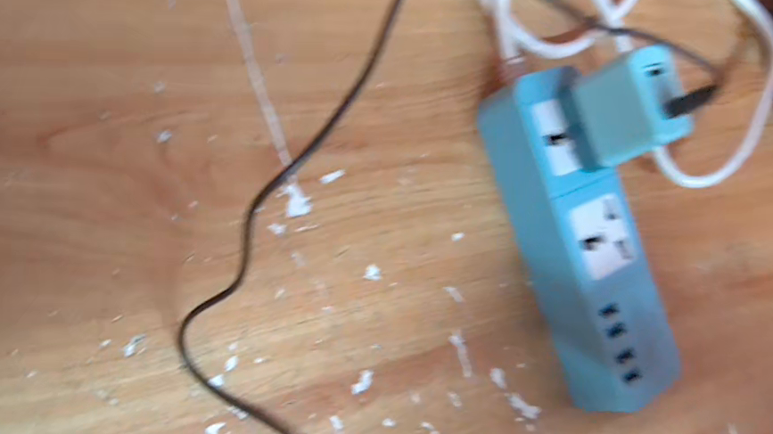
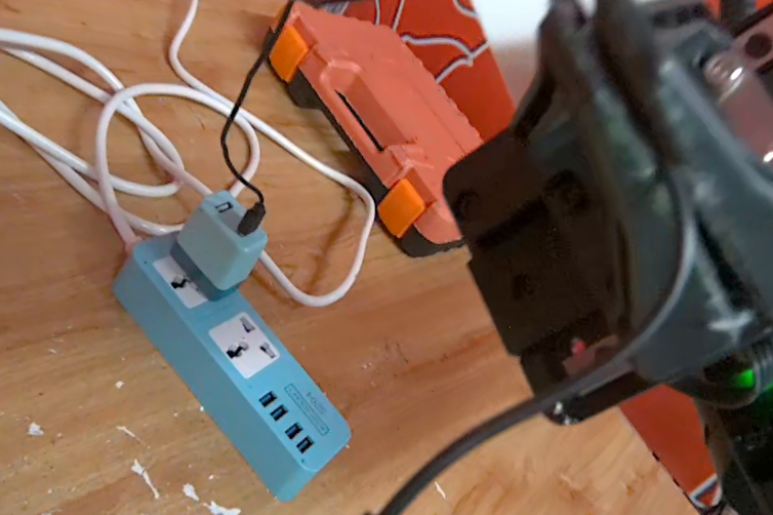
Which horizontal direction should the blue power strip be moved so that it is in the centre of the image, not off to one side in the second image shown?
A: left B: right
B
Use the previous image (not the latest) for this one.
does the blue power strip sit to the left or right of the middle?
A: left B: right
B
